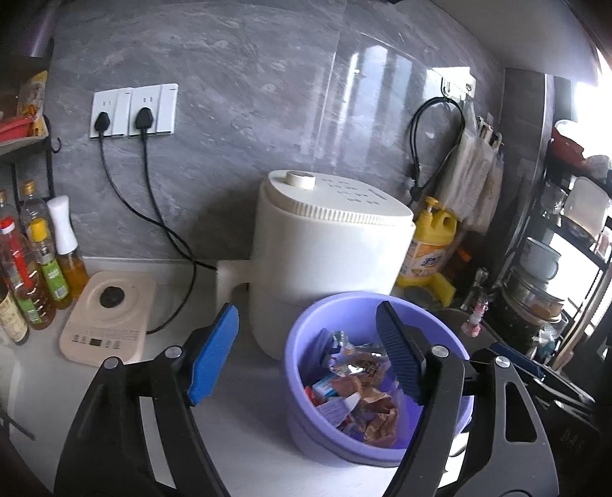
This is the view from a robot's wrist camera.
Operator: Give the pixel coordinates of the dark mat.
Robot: I can't tell, because I don't see any dark mat.
Operator: The spot at column 202, row 257 — depth? I need it in cm. Reply in plain English.
Robot: 45 cm, roughly.
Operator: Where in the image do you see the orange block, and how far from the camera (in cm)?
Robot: I don't see an orange block.
Operator: Tell me the distance from the camera to the white counter at column 244, row 428. I need it in cm. Reply in plain English.
Robot: 23 cm from the camera.
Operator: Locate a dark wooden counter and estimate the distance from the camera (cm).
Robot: The camera can't see the dark wooden counter from here.
